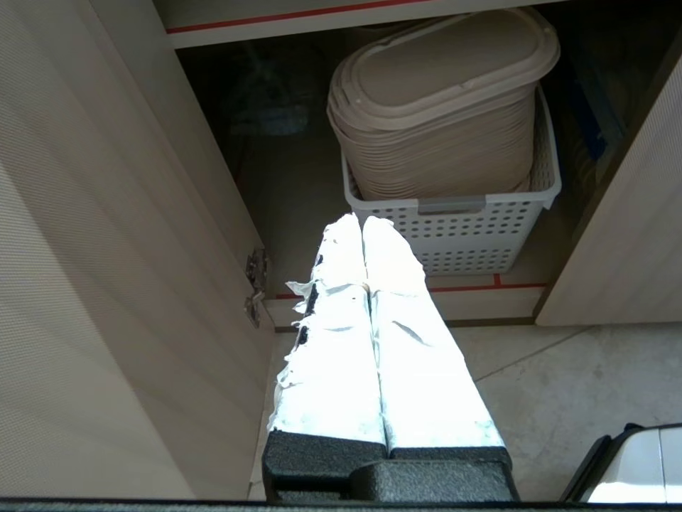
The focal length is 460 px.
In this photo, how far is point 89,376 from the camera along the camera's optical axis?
0.316 m

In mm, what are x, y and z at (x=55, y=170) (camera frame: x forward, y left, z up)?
(284, 183, 55)

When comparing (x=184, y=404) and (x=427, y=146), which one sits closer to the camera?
(x=184, y=404)

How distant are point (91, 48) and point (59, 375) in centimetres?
22.7

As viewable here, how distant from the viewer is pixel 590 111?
23.63 inches

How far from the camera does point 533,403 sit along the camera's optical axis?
0.692 m

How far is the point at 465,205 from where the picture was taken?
565mm

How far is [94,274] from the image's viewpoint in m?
0.319

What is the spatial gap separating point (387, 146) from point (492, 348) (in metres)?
0.403

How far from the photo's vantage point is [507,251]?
673mm

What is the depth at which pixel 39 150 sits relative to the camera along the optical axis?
272mm

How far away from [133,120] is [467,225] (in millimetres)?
420

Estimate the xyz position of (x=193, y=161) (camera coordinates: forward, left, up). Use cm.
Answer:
(47.5, 15.5, 9.9)

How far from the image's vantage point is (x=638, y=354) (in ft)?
2.339

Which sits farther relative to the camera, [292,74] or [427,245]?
[292,74]

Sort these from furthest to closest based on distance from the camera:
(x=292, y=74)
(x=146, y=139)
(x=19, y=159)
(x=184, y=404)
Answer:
(x=292, y=74) → (x=184, y=404) → (x=146, y=139) → (x=19, y=159)

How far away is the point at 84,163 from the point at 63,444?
0.621 ft

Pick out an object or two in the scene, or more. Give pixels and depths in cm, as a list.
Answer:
- white perforated basket [457,227]: 61.7 cm
